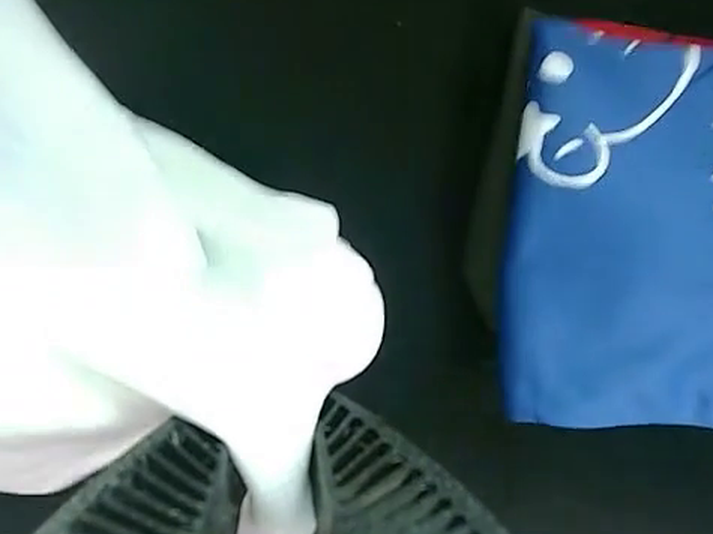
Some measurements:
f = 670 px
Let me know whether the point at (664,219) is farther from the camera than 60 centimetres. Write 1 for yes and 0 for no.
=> 0
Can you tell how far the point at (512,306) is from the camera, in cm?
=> Maybe 25.9 centimetres.
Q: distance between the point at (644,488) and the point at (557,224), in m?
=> About 0.132 metres apart.
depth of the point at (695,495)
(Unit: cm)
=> Roughly 30.4 centimetres from the viewpoint.
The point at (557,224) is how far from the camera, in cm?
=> Estimated at 25.7 centimetres.
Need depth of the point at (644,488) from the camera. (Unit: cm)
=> 30.1 centimetres from the camera.
